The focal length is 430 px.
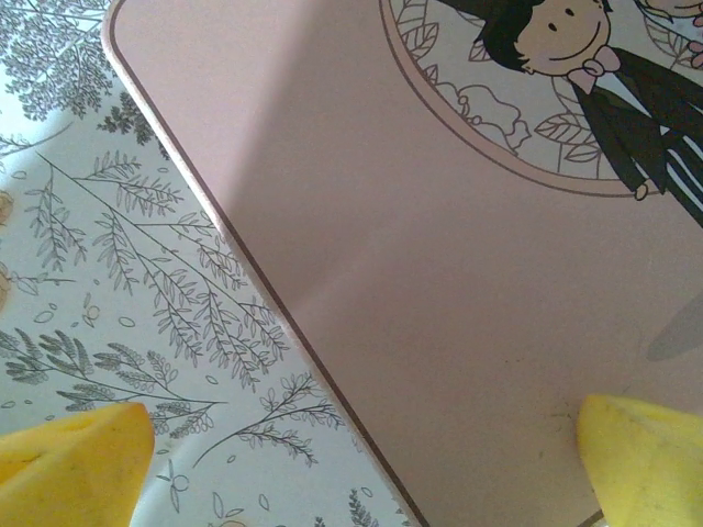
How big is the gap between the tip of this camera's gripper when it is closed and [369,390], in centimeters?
1.4

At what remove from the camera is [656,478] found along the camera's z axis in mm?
70

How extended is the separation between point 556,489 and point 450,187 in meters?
0.077

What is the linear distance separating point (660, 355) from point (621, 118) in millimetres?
60

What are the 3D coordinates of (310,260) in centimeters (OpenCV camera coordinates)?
(-1.0, -0.1, 10.8)

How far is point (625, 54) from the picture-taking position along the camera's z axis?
11.2 centimetres

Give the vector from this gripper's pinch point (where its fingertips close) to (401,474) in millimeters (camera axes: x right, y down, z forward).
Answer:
(11, 17, 11)

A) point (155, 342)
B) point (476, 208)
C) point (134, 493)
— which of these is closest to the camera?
point (134, 493)

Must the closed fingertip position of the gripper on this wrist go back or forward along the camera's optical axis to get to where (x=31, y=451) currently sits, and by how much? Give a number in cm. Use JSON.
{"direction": "back", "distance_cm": 2.1}

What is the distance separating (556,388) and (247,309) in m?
0.128

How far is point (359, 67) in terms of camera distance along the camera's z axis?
0.386ft

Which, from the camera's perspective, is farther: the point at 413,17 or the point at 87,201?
the point at 87,201

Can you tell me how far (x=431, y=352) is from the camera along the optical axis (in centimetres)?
10.7

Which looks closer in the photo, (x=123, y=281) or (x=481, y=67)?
(x=481, y=67)

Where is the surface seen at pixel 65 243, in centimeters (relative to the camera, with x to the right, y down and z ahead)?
(-13.2, -0.9, 19.8)

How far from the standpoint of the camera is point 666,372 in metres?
0.102

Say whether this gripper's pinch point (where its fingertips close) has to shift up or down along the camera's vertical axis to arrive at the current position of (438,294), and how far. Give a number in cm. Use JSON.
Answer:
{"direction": "up", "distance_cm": 2.7}

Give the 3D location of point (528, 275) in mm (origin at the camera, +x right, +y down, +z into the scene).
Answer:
(45, 3, 107)

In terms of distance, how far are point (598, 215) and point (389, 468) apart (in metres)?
0.081

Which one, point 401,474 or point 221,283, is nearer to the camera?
point 401,474

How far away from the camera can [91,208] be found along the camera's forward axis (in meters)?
0.200

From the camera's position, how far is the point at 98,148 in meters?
0.204

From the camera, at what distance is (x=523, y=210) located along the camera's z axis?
0.356 ft

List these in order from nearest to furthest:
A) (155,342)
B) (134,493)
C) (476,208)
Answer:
(134,493) → (476,208) → (155,342)

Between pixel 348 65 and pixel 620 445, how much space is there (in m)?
0.109

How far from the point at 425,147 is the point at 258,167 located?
0.144 ft

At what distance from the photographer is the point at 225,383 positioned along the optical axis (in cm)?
18.6
